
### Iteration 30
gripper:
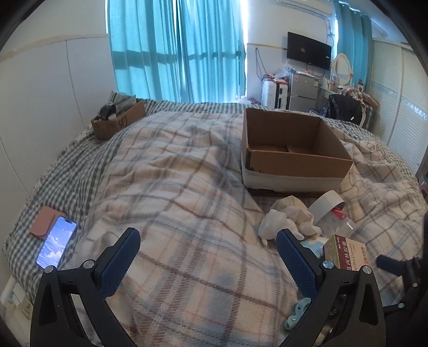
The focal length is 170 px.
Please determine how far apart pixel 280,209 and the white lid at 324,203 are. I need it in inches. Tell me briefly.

3.1 inches

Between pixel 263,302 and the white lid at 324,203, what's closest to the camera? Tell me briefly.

Pixel 263,302, I think.

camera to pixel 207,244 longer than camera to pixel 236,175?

No

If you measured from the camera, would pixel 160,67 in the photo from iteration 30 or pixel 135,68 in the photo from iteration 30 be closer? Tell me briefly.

I'd say pixel 135,68 in the photo from iteration 30.


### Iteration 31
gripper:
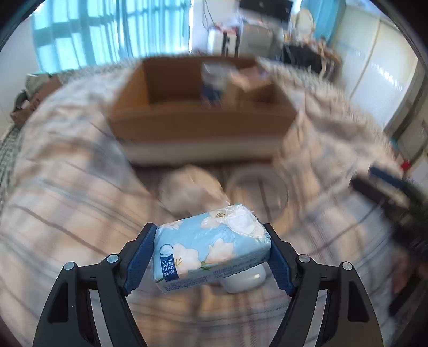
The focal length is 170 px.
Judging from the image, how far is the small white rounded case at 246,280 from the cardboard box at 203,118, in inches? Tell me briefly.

Close to 6.5 inches.

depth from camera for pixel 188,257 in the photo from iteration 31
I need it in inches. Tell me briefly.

The depth is 3.4 inches.

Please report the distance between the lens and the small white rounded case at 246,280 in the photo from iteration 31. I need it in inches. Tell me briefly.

Looks like 5.3 inches.

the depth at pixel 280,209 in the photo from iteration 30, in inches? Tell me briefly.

Somewhere near 10.2 inches.

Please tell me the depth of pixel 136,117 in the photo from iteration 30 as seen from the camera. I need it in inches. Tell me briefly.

23.9 inches from the camera.

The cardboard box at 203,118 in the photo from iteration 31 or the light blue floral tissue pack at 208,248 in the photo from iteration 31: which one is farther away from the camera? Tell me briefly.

the cardboard box

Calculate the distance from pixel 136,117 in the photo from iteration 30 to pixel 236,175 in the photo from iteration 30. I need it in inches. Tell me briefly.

Straight line: 20.4 inches.

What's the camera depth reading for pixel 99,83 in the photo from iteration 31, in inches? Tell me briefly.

It's 12.9 inches away.

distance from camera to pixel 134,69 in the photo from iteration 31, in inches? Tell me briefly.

7.7 inches, roughly.

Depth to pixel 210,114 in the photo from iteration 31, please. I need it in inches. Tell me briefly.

About 6.0 inches.

